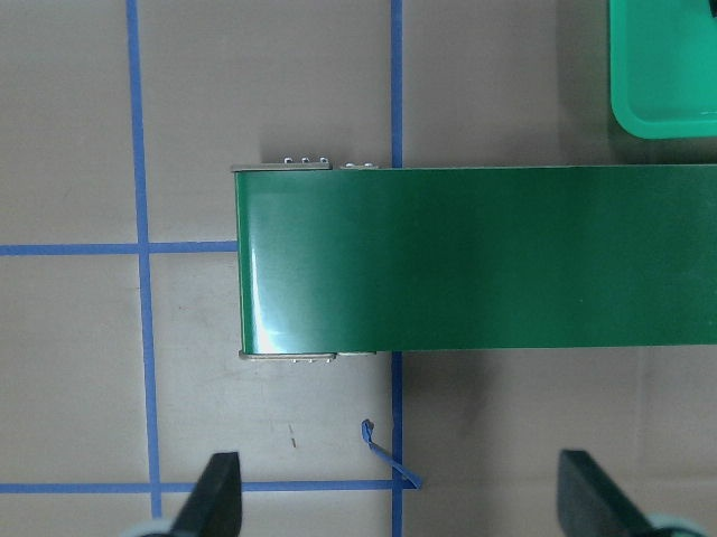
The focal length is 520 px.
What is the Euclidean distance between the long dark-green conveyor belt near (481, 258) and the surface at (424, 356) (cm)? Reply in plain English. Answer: I'd say 12.9 centimeters.
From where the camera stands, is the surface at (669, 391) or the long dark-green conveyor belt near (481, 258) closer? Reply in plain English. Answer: The long dark-green conveyor belt near (481, 258) is the nearer one.
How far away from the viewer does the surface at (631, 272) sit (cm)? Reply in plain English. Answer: It's about 42.2 centimeters away.
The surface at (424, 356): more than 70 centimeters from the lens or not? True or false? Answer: false
